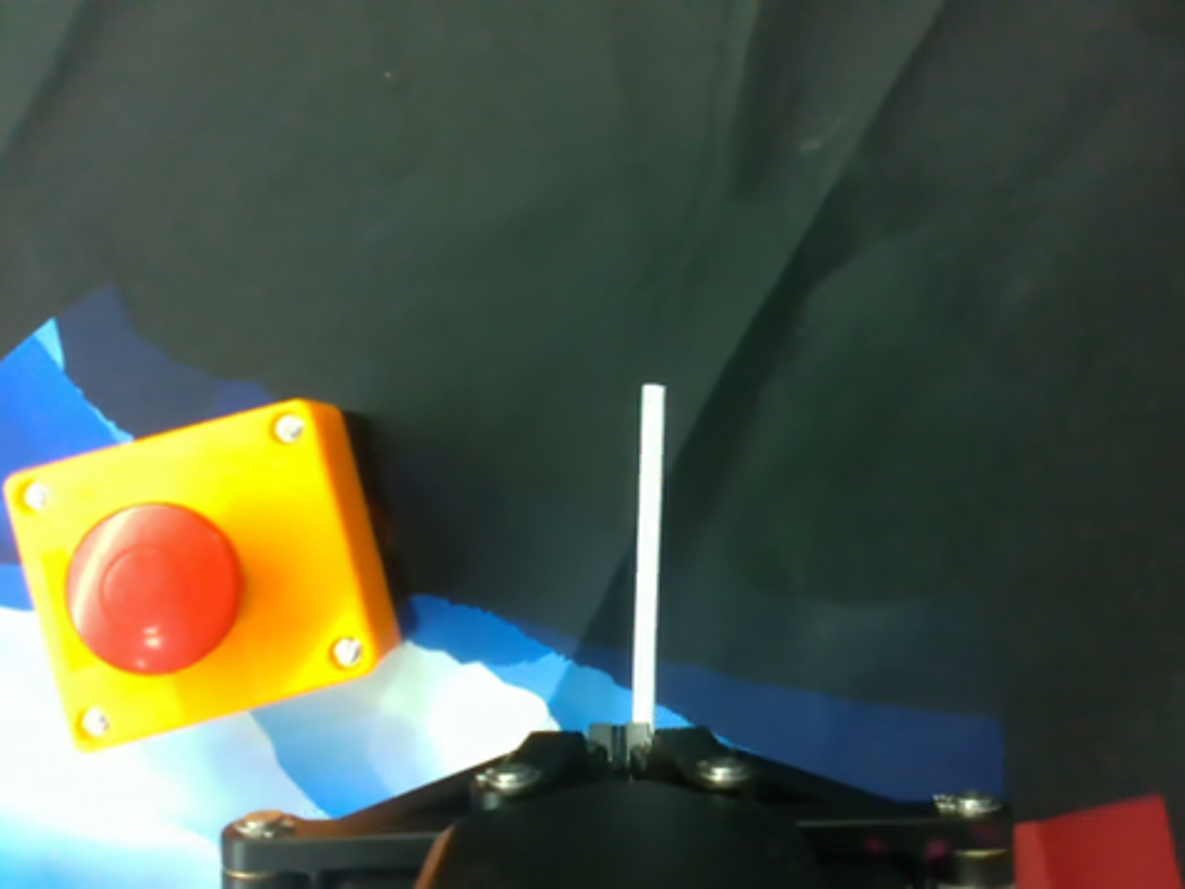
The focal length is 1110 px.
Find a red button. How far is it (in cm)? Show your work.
Location: (156, 569)
Opposite edges: (67, 588), (240, 588)
Span in pixels = 240 - 67 = 173 px
Real span ~ 3.8 cm
Depth = focal length * real span / span in pixels = 1110 * 3.8 / 173 = 24.4 cm
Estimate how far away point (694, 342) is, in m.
0.343
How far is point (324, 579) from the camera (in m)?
0.277
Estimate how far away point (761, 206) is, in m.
0.345
